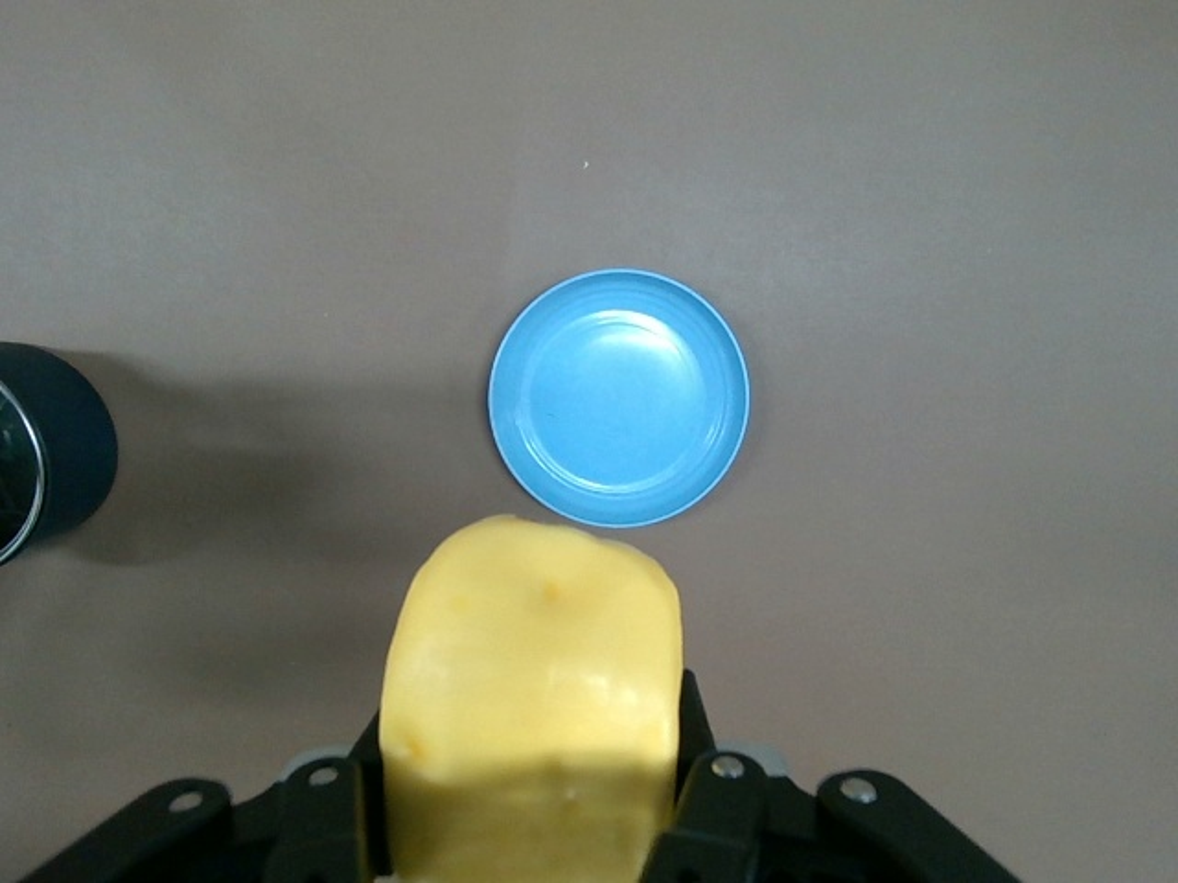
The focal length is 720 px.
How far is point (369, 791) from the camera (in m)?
0.118
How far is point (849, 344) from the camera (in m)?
0.553
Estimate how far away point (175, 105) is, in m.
0.526
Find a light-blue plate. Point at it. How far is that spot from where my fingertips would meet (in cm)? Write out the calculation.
Where the fingertips would meet: at (546, 703), depth ≈ 16.4 cm
Light-blue plate: at (619, 376), depth ≈ 55.5 cm
Ahead = object depth − fingertip depth = 55.5 − 16.4 = 39.1 cm
Right of the fingertips ≈ 3.1 cm
Down from the fingertips ≈ -11.3 cm
Distance = √(ahead² + right² + down²) = √(39.1² + 3.1² + (-11.3)²) = 40.8 cm
